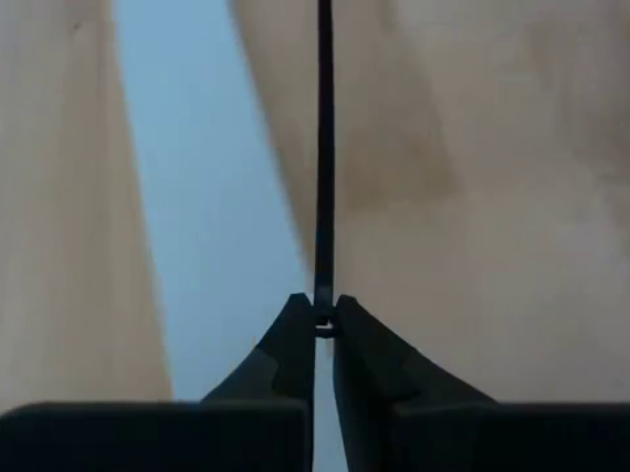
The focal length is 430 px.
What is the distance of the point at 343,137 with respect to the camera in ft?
0.542

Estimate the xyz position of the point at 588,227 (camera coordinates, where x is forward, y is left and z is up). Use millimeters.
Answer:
(148, -92, 3)

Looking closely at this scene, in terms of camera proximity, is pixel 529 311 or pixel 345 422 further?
pixel 529 311

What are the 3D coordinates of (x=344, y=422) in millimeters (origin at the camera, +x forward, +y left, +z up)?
(84, -6, -37)

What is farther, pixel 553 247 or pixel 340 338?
pixel 553 247

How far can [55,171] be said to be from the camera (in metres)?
0.165

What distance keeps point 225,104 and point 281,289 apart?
0.265ft

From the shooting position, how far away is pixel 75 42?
0.189m

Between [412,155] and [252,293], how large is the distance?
0.256 ft

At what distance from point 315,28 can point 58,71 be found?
0.384 feet

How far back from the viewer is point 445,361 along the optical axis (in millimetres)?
135

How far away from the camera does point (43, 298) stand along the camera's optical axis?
146 millimetres

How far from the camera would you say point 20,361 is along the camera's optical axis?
0.138 metres

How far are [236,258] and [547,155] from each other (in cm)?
11.8

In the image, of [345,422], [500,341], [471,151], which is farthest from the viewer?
[471,151]

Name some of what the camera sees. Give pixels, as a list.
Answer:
- thin black ziptie (322, 156)

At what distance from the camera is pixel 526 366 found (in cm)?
13.3

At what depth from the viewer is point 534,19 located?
18.0 cm
